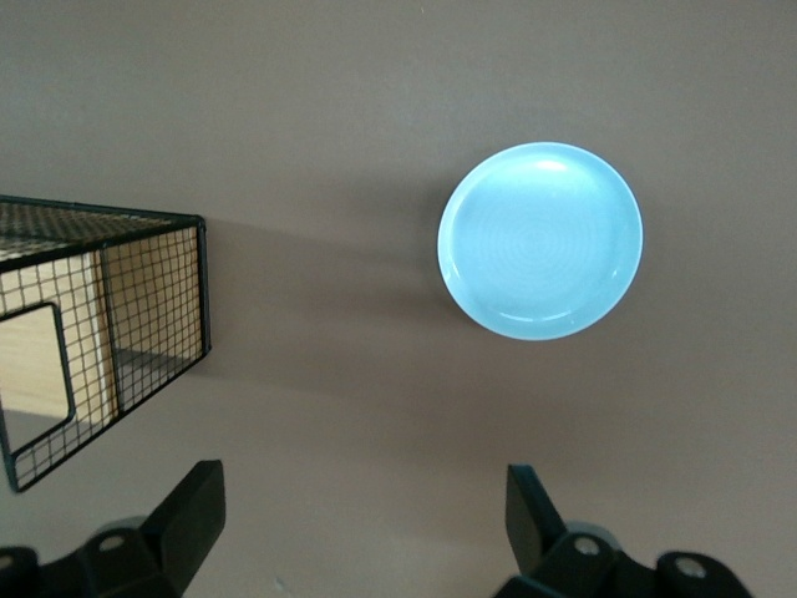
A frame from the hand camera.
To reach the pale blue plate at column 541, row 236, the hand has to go right.
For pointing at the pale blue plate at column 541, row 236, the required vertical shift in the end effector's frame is up.
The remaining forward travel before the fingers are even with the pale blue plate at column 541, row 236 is 30.3 centimeters.
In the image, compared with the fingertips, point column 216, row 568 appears lower.
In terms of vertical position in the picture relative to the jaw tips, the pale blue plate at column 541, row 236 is further up.
